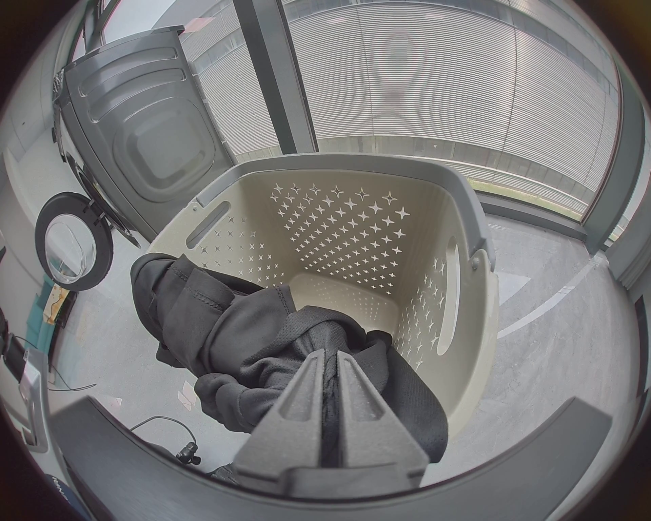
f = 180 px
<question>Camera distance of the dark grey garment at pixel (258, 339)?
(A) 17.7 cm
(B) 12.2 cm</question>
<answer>B</answer>
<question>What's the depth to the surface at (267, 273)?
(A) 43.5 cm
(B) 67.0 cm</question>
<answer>A</answer>
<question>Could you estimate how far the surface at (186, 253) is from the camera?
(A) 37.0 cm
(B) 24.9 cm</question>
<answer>B</answer>
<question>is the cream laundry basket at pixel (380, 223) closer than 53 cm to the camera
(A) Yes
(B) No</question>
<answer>A</answer>
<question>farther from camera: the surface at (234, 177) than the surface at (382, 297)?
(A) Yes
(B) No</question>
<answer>B</answer>
